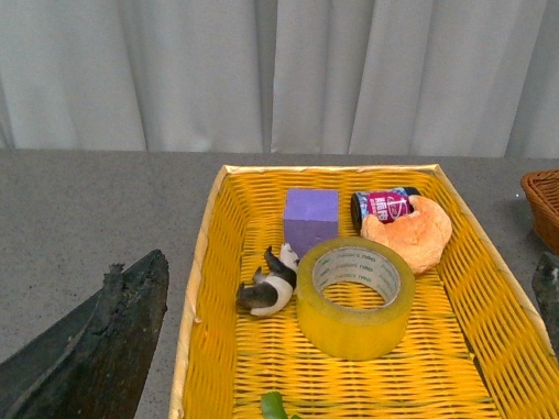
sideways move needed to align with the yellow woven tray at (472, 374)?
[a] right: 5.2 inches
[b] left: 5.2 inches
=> a
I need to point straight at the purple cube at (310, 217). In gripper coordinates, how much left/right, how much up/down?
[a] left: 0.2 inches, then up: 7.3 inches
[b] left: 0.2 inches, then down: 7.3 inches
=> b
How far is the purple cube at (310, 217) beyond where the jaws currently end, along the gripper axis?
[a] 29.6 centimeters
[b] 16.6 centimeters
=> a
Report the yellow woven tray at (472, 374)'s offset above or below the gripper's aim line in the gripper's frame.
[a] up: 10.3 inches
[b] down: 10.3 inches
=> b
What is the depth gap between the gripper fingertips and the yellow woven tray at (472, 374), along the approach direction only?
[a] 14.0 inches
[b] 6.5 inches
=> b
